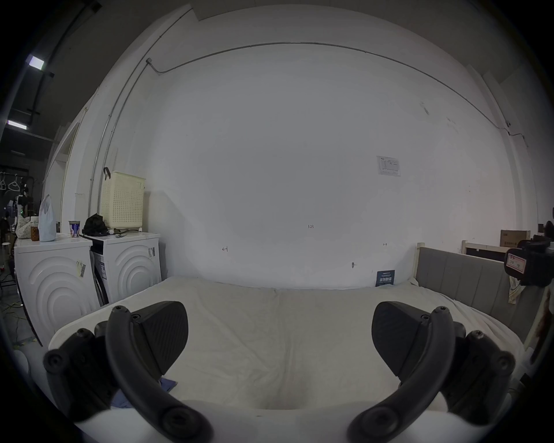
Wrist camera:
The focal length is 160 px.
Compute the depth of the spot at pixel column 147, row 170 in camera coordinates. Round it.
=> 1.33m
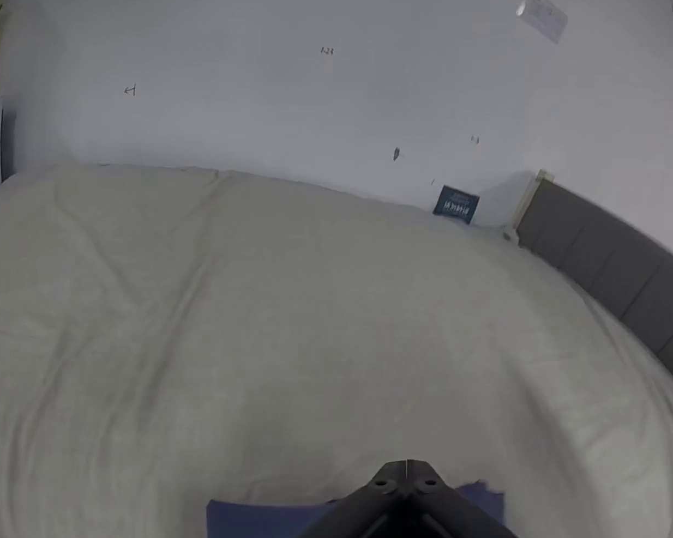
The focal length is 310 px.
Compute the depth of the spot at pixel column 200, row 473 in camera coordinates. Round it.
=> 0.21m
